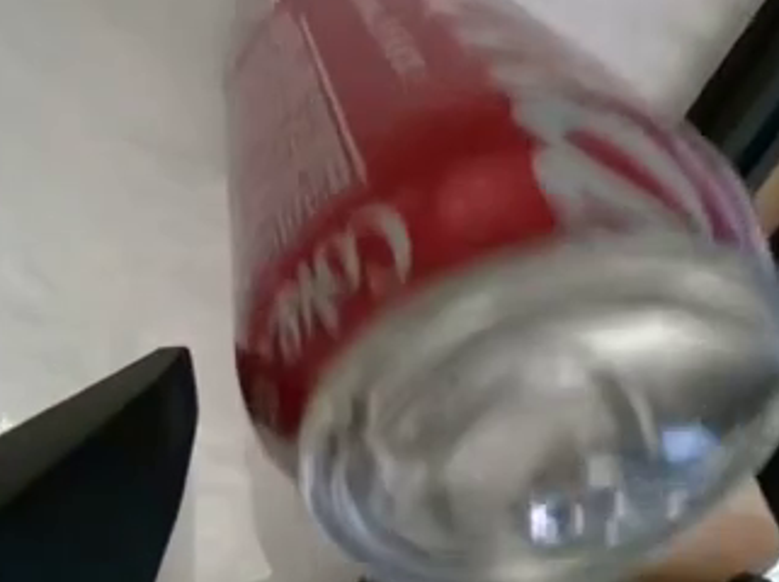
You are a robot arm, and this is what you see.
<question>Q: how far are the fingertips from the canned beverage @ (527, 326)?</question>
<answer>44 millimetres.</answer>
